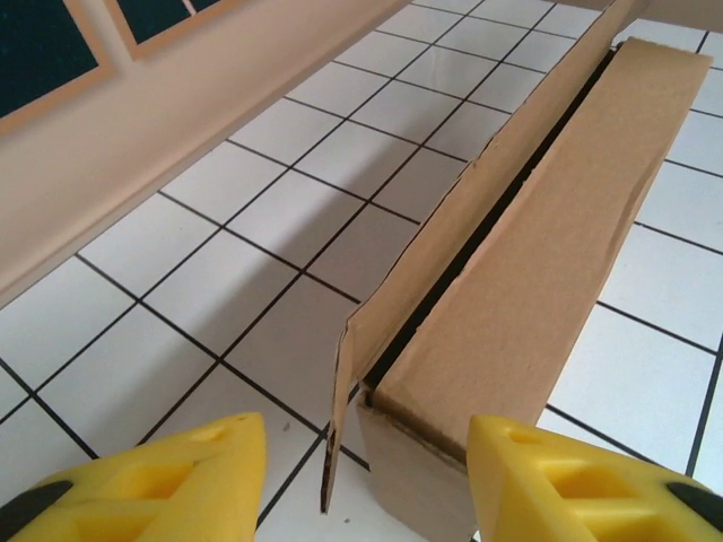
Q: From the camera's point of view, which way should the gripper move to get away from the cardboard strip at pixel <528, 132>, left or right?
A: Left.
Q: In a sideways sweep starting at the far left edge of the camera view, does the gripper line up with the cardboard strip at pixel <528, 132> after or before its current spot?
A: After.
